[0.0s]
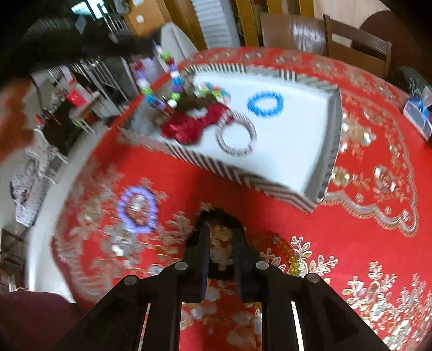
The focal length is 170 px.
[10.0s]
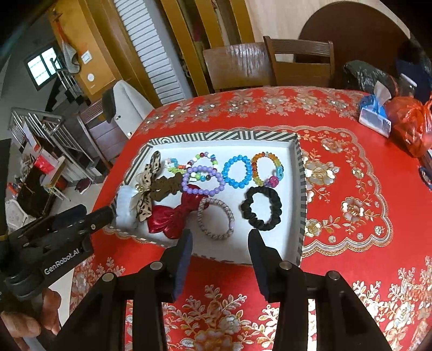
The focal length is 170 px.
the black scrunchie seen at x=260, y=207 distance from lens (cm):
24.1
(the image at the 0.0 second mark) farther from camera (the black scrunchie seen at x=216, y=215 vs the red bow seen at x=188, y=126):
red bow
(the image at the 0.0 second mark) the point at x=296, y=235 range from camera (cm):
14.6
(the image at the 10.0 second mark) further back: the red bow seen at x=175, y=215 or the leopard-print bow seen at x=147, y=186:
leopard-print bow
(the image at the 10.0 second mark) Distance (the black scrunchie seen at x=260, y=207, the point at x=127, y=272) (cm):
24.6
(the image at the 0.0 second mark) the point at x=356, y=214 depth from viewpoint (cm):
13.6
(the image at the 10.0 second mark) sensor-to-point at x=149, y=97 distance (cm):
93.7
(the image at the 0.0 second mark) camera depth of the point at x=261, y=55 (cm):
35.1
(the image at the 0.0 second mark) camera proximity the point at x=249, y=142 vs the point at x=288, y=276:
point at x=288, y=276
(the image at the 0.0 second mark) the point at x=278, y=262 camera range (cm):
14.0
